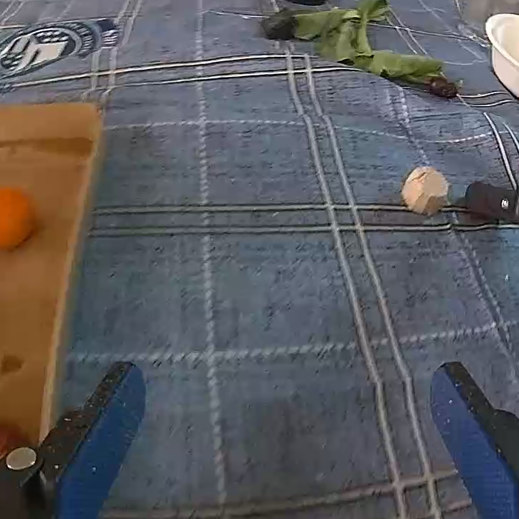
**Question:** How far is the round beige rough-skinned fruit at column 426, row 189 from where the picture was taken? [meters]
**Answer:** About 0.255 m

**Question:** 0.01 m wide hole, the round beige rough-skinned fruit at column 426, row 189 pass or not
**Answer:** No

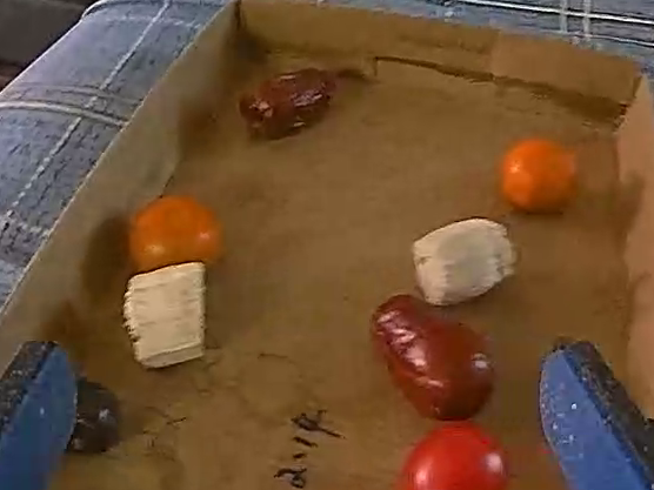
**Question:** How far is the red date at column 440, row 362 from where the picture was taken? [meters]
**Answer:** About 0.209 m

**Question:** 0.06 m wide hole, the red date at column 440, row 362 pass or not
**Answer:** Yes

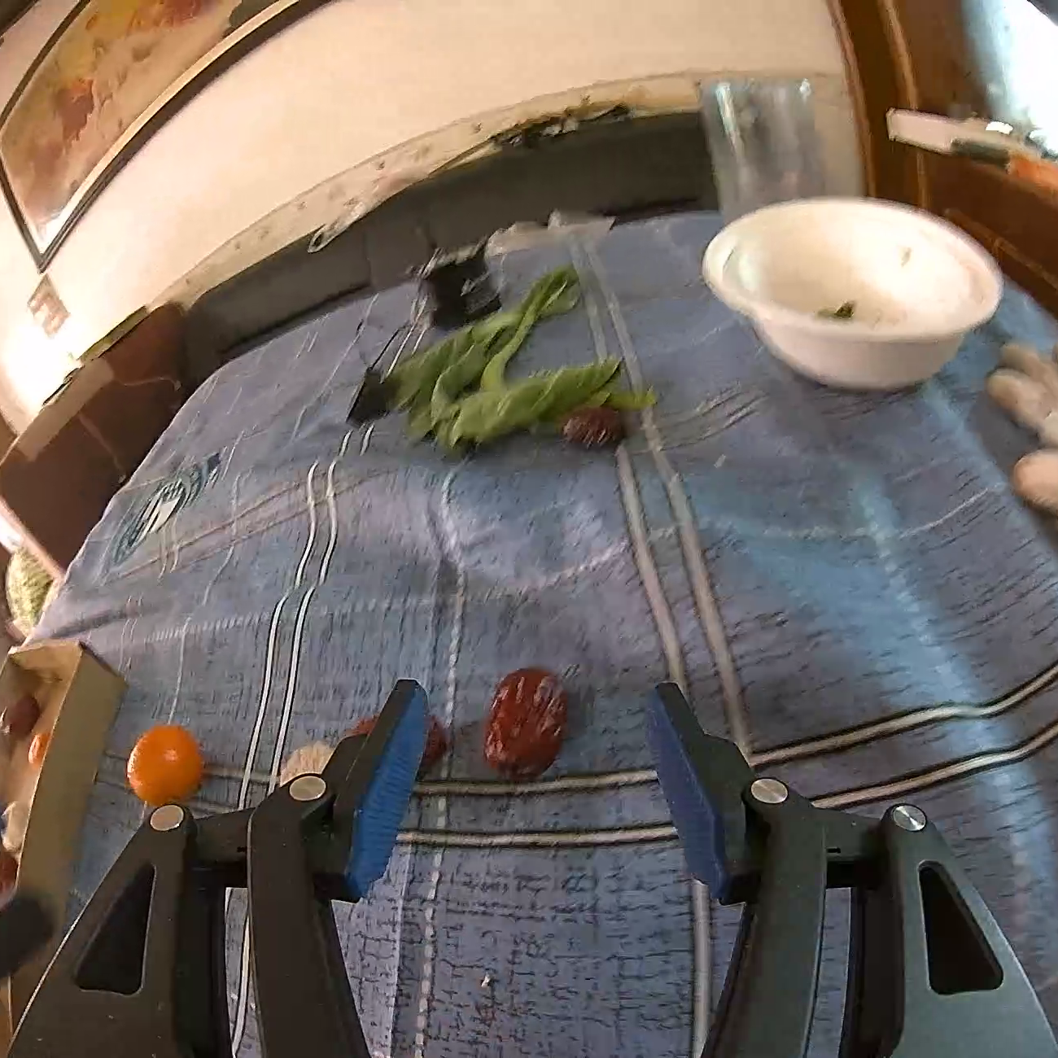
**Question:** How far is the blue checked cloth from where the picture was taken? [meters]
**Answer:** About 0.132 m

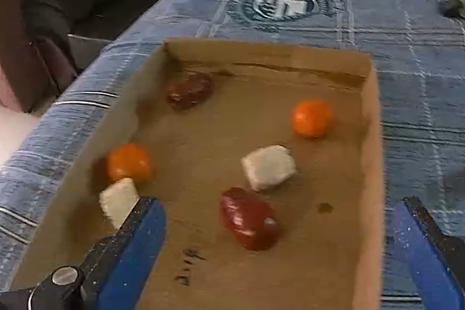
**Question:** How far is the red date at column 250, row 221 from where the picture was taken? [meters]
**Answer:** About 0.208 m

